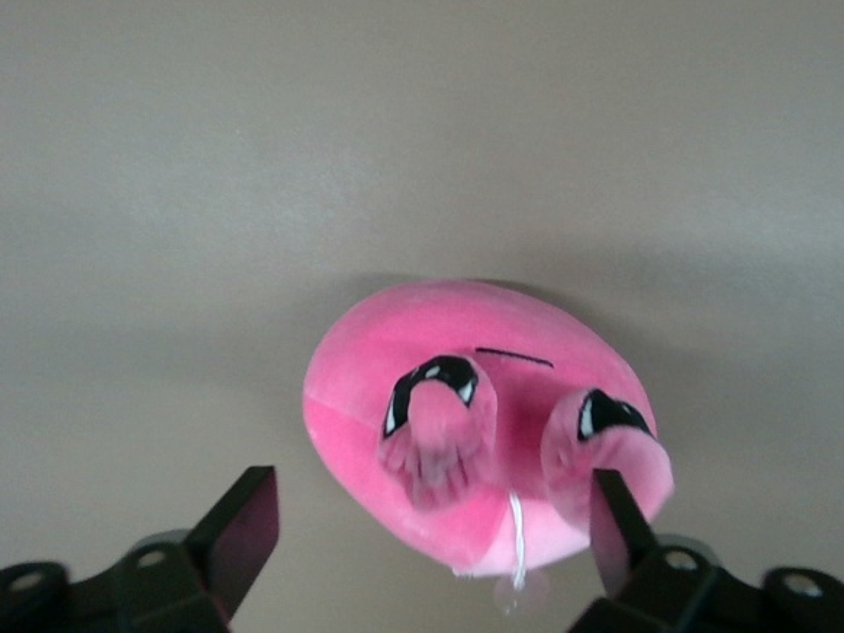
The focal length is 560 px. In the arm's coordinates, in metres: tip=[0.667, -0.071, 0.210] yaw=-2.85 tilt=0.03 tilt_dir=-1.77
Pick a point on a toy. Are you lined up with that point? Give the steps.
Toy: at (466, 407)
Where the gripper would land: (438, 458)
Offset right in the image ≈ 0.010 m
Offset up in the image ≈ 0.016 m
Image right, in the arm's axes = (cos(yaw), sin(yaw)) = (cos(-2.85), sin(-2.85)) = (-0.958, -0.287)
Image up, in the arm's axes = (-sin(yaw), cos(yaw)) = (0.287, -0.958)
Move = offset right × image right + offset up × image up = 0.010 × (-0.958, -0.287) + 0.016 × (0.287, -0.958) = (-0.005, -0.018) m
Target = tip + move = (0.667, -0.071) + (-0.005, -0.018) = (0.662, -0.089) m
Length of the move = √((-0.005)² + (-0.018)²) = 0.019 m
Lined up (within 0.02 m)? 0.019 < 0.02, so yes
